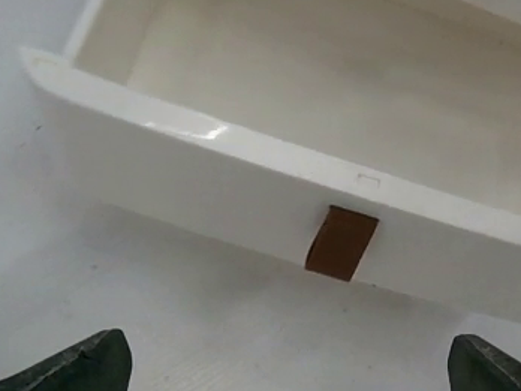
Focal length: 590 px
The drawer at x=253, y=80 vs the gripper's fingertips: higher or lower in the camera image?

The drawer at x=253, y=80 is higher in the camera image.

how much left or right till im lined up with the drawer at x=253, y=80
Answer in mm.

24 millimeters to the left, roughly.

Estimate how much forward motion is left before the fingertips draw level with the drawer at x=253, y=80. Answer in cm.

Roughly 19.3 centimeters ahead of the tips.

